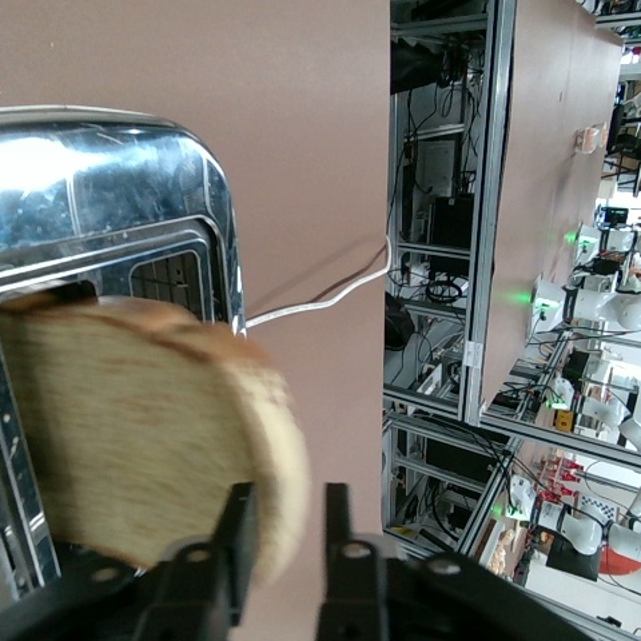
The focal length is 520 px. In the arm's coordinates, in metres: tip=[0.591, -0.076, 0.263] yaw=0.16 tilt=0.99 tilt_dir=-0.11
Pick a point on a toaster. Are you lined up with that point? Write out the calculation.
Toaster: pixel (96, 175)
Going straight down, the gripper lands at: (291, 510)
Gap right in the image ≈ 0.008 m, after correcting for the viewing angle (in raw pixels, the point is left of the landing spot)
Gap up in the image ≈ 0.100 m
Image right, in the arm's axes = (cos(yaw), sin(yaw)) = (cos(0.16), sin(0.16)) = (0.987, 0.159)
Image up, in the arm's axes = (-sin(yaw), cos(yaw)) = (-0.159, 0.987)
Move = gap right × image right + gap up × image up = 0.008 × (0.987, 0.159) + 0.100 × (-0.159, 0.987) = (-0.008, 0.100) m
Goal = tip + move = (0.591, -0.076) + (-0.008, 0.100) = (0.583, 0.024) m
Distance to move = √((-0.008)² + 0.100²) = 0.100 m
Lined up (within 0.02 m)? 0.100 ≥ 0.02, so no
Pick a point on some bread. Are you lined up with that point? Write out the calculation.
Bread: pixel (136, 428)
Going straight down, the gripper lands at: (291, 510)
Gap right in the image ≈ -0.013 m
Gap up in the image ≈ 0.019 m
Image right, in the arm's axes = (cos(yaw), sin(yaw)) = (cos(0.16), sin(0.16)) = (0.987, 0.159)
Image up, in the arm's axes = (-sin(yaw), cos(yaw)) = (-0.159, 0.987)
Move = gap right × image right + gap up × image up = -0.013 × (0.987, 0.159) + 0.019 × (-0.159, 0.987) = (-0.016, 0.017) m
Goal = tip + move = (0.591, -0.076) + (-0.016, 0.017) = (0.575, -0.059) m
Distance to move = √((-0.016)² + 0.017²) = 0.023 m
Lined up (within 0.02 m)? 0.023 ≥ 0.02, so no
